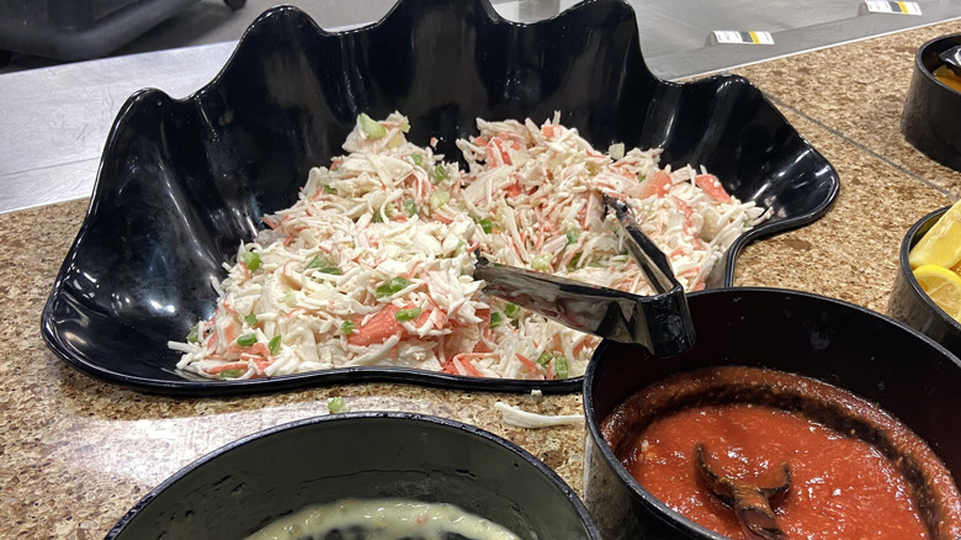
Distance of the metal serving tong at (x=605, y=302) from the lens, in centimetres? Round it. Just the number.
58
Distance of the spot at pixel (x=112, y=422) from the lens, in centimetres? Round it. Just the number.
67
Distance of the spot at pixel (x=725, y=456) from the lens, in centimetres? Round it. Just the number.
56
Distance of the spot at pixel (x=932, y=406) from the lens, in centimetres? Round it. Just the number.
57
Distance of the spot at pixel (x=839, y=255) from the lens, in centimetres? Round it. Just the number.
83
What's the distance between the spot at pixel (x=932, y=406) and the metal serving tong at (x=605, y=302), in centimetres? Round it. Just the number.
17
